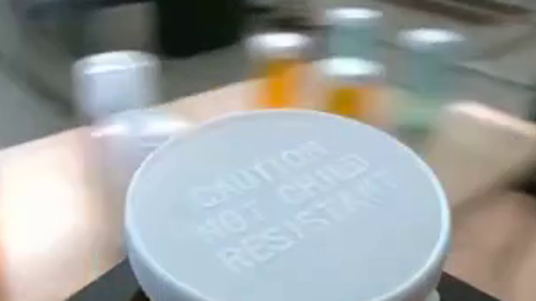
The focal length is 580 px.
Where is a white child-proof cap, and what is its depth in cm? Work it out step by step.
Location: (287, 225)
Endpoints: (127, 233), (449, 233)
Apparent size = 449 - 127 = 322 px
True size: about 4.3 cm
Depth = focal length * true size / apparent size = 580 * 4.3 / 322 = 7.7 cm
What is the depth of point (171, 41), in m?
3.63
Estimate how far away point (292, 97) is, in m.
0.35
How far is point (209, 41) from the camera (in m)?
3.75
